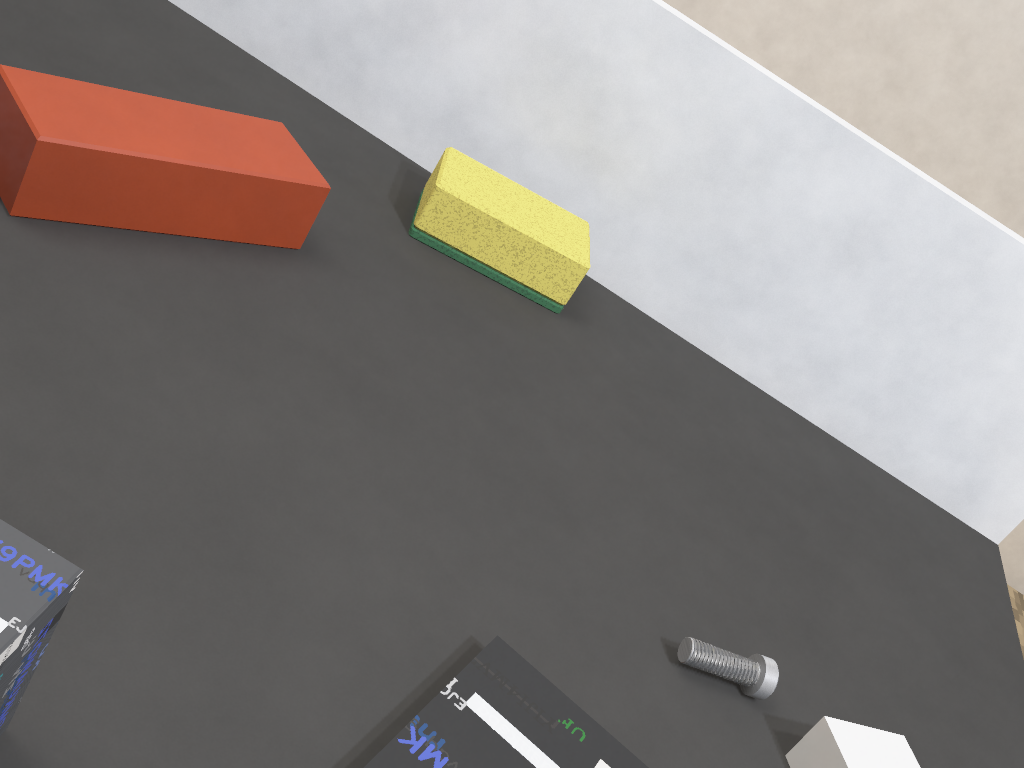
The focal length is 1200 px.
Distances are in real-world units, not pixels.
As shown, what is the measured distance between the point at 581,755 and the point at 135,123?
13.65 inches

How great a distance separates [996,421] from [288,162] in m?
0.502

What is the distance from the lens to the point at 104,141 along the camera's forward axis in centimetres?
52.6

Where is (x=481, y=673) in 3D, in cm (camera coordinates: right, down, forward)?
(-1.1, 10.4, 43.0)

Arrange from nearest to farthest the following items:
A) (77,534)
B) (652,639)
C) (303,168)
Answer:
(77,534), (652,639), (303,168)

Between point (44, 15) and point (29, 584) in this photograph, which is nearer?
point (29, 584)

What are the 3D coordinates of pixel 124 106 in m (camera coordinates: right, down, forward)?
(-0.182, -0.130, 0.561)

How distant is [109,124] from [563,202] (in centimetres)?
35.5

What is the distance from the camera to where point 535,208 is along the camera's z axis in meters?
0.743

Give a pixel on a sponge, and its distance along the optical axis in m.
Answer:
(502, 230), 0.707 m

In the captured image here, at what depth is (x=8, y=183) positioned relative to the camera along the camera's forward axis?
520mm

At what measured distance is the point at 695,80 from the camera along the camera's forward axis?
0.767 m

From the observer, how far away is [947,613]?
68.9cm

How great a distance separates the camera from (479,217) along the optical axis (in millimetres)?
703

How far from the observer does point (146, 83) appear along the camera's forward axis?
691mm

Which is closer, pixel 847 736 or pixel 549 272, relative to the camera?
pixel 847 736

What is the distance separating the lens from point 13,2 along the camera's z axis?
2.246ft

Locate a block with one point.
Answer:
(151, 164)

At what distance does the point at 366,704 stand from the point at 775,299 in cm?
49.2
